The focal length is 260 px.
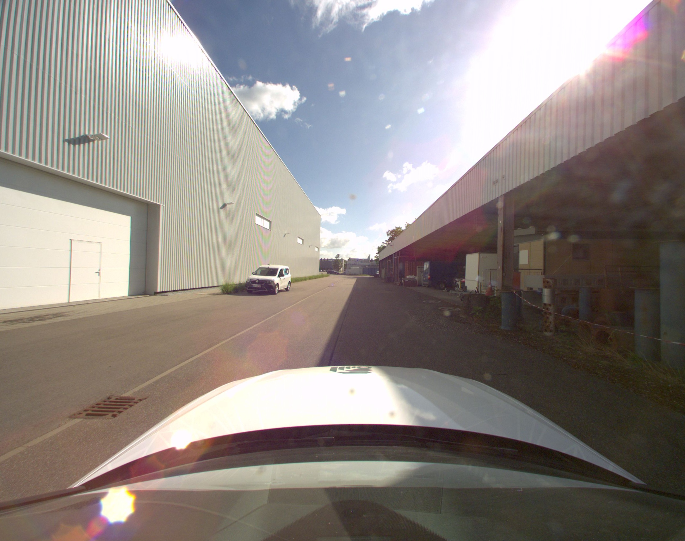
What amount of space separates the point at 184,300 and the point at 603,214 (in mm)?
22155

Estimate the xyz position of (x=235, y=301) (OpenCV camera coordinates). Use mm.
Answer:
(-5192, 1491, 11924)

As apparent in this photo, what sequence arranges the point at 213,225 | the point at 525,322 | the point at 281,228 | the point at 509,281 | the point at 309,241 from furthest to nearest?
the point at 309,241 > the point at 281,228 > the point at 213,225 > the point at 509,281 > the point at 525,322

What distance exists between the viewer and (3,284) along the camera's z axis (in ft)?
24.9

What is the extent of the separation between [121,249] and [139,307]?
3900 mm

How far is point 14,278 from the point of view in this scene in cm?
780

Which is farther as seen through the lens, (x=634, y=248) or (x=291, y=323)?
(x=634, y=248)

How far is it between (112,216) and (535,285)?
15759mm

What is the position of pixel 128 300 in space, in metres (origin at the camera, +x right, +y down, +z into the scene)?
(-9.21, 1.29, 10.79)

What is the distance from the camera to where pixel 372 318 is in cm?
826

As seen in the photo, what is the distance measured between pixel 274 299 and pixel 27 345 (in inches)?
348

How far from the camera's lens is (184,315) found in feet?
26.9

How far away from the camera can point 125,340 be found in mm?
5494

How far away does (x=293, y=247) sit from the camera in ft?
124

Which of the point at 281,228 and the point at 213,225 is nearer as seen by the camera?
the point at 213,225

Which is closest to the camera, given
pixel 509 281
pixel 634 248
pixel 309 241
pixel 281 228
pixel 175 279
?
pixel 509 281

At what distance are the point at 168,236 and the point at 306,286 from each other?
12425 mm

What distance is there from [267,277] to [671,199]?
19688 millimetres

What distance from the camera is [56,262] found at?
8865 mm

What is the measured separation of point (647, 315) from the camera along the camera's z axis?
14.1 ft

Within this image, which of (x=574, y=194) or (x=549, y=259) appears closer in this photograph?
(x=549, y=259)

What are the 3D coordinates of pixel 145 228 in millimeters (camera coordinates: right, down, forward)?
(-9821, -1961, 12474)

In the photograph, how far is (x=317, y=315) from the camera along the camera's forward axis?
29.6 feet
